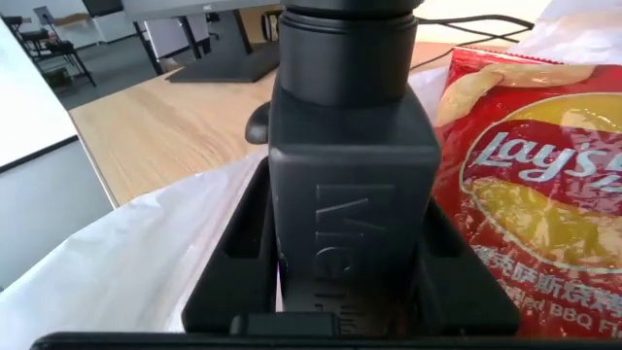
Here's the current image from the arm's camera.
**Question:** Please estimate how far the surface at x=593, y=234 lies from the surface at x=271, y=227. Give it in centimetres. Reply in plain English.
**Answer:** Measured in 3D, the distance from the surface at x=593, y=234 to the surface at x=271, y=227 is 9.1 centimetres.

**Question:** please estimate depth for the surface at x=570, y=24
Give it in centimetres. Reply in plain English.
**Answer:** Relative to the camera, the surface at x=570, y=24 sits at a depth of 15.8 centimetres.

**Question:** Tell which is farther away: the surface at x=365, y=168 or the surface at x=271, y=227. Reply in plain English.
**Answer:** Ranking the surface at x=365, y=168 and the surface at x=271, y=227 by depth, the farther comes out as the surface at x=271, y=227.

**Question:** camera distance: the surface at x=410, y=134 less than the surface at x=154, y=175?
**Answer:** yes

**Question:** Give the 3D distance separating the surface at x=154, y=175 and the surface at x=365, y=168. Give it in centimetres. Reply in plain English.
**Answer:** A string stretched from the surface at x=154, y=175 to the surface at x=365, y=168 would measure 34.0 centimetres.

**Question:** Straight-line distance, the surface at x=570, y=24 to the surface at x=410, y=134 in centimetres? Reply in plain English.
**Answer:** The segment joining the surface at x=570, y=24 and the surface at x=410, y=134 has a length of 15.7 centimetres.

